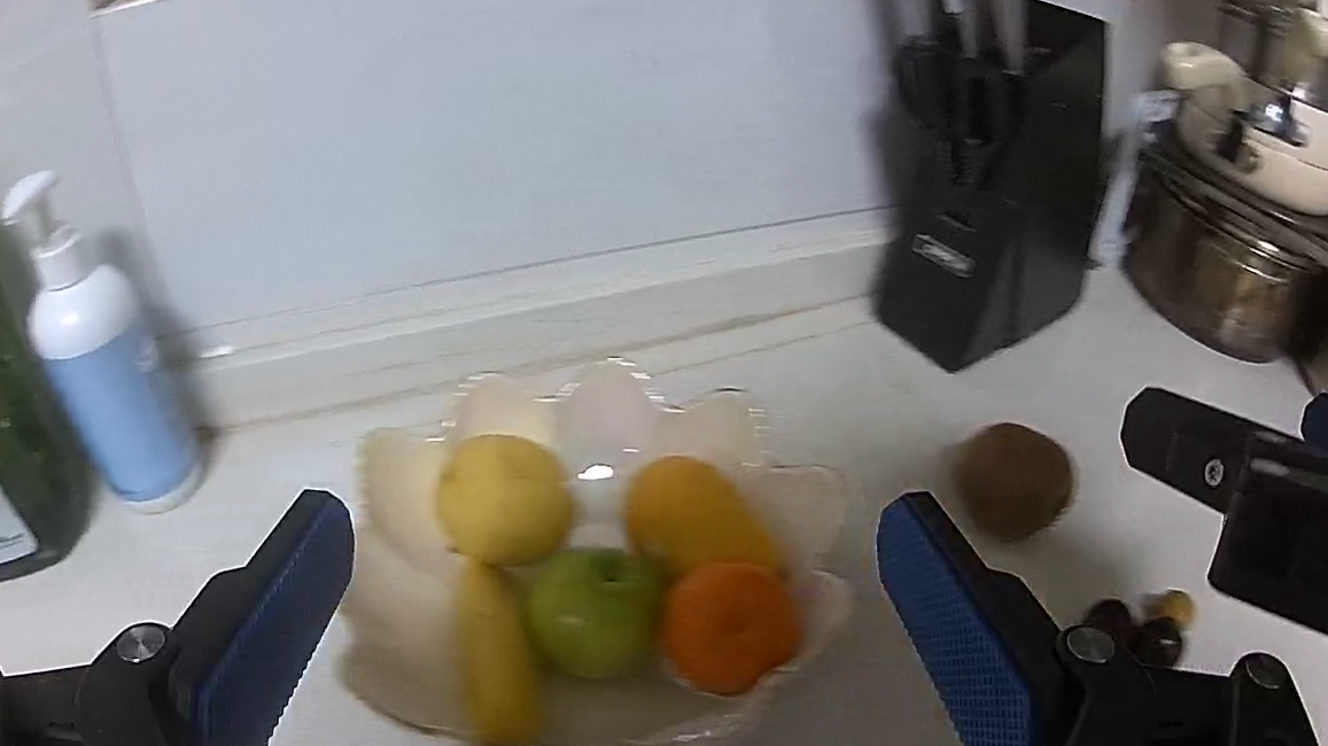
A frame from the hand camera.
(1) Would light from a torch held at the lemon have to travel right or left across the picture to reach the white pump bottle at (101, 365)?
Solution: left
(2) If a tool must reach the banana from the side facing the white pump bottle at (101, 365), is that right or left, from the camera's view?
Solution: left
